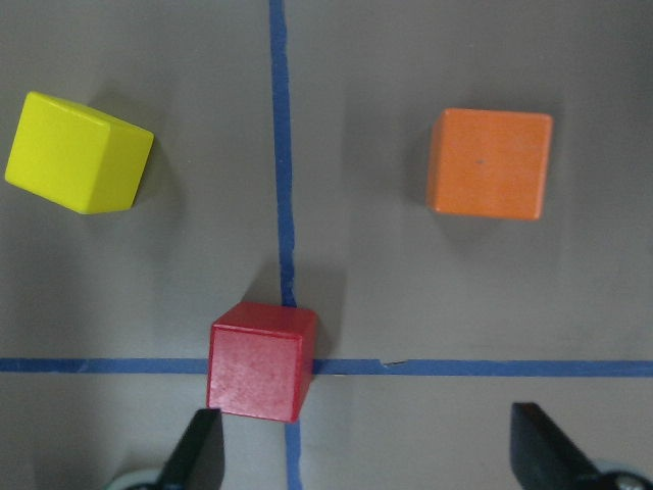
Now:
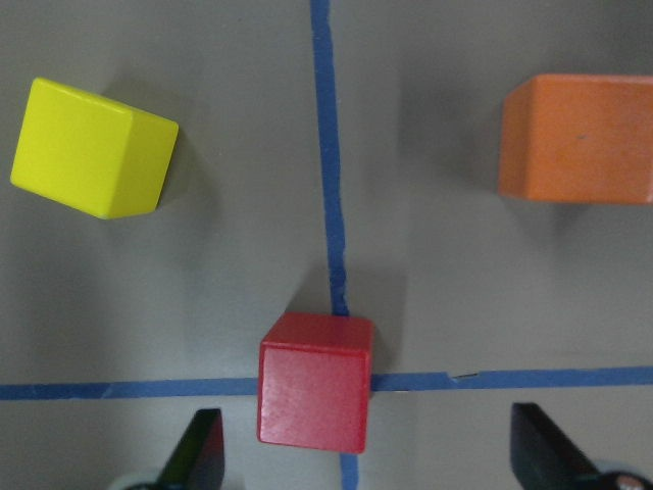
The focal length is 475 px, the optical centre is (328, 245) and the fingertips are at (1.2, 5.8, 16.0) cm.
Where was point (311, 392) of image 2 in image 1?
[253, 368]
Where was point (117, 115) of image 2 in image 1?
[97, 126]
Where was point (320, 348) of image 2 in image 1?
[262, 331]
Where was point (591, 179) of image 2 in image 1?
[487, 197]
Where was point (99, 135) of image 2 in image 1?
[81, 142]
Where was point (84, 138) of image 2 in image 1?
[68, 145]
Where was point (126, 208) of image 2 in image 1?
[103, 205]
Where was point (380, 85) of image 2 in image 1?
[327, 107]
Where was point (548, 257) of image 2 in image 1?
[466, 262]
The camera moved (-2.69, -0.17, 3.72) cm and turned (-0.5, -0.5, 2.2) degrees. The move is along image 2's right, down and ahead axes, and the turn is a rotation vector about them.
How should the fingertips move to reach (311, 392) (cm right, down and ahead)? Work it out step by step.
Match in image 1: (253, 368)
Lens distortion: small
Without the rotation = (253, 368) rotated by (0.5, 0.5, -2.2) degrees = (262, 366)
Disparity in x = 262 - 311 = -49 px
Pixels from centre = 262 - 328 = -66 px
Depth = (focal length * move right - pixels from centre * move ahead) / disparity = (475 * (-2.69) - (-66) * 3.72) / (-49) = (-1277.75 - (-245.52)) / (-49) = -1032.23 / (-49) = 21.1 cm
Right of the camera = (x - centre x) * depth / focal length = (311 - 328) * 21.1 / 475 = -0.8 cm
Down from the camera = (y - centre y) * depth / focal length = (392 - 245) * 21.1 / 475 = 6.5 cm
Offset = (right, down, depth) - fingertips = (-0.8, 6.5, 21.1) - (1.2, 5.8, 16.0) = (-2.0, 0.7, 5.1) cm
Between the fingers? no
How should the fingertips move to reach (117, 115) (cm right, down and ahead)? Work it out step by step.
Match in image 1: (97, 126)
Lens distortion: small
Without the rotation = (97, 126) rotated by (0.5, 0.5, -2.2) degrees = (97, 131)
Disparity in x = 97 - 117 = -20 px
Pixels from centre = 97 - 328 = -231 px
Depth = (focal length * move right - pixels from centre * move ahead) / disparity = (475 * (-2.69) - (-231) * 3.72) / (-20) = (-1277.75 - (-859.32)) / (-20) = -418.43 / (-20) = 20.9 cm
Right of the camera = (x - centre x) * depth / focal length = (117 - 328) * 20.9 / 475 = -9.3 cm
Down from the camera = (y - centre y) * depth / focal length = (115 - 245) * 20.9 / 475 = -5.7 cm
Offset = (right, down, depth) - fingertips = (-9.3, -5.7, 20.9) - (1.2, 5.8, 16.0) = (-10.5, -11.5, 4.9) cm
Between the fingers? no
